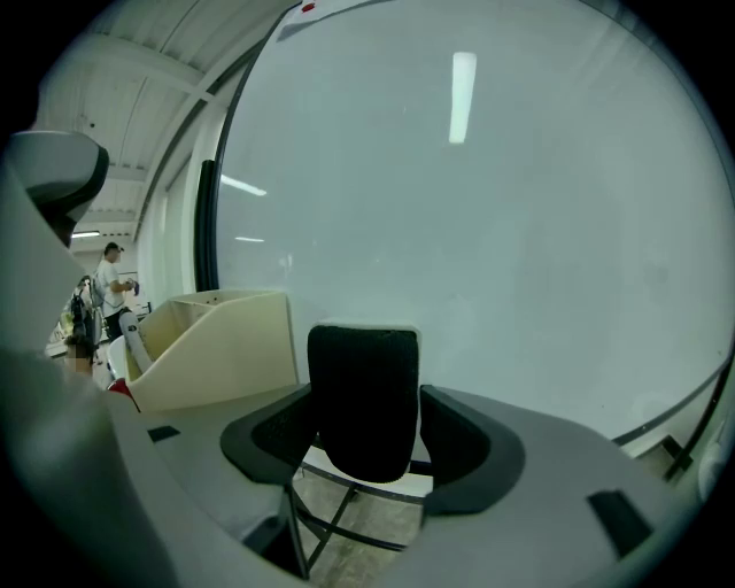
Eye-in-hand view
The range from the camera to the spot at pixel (489, 326) is 81 millimeters.
The depth at the black felt eraser near (362, 384) is 81 millimeters.
From the lens, the spot at pixel (353, 209) is about 96 millimeters away.
The spot at pixel (510, 209) sits 69 millimeters from the camera.
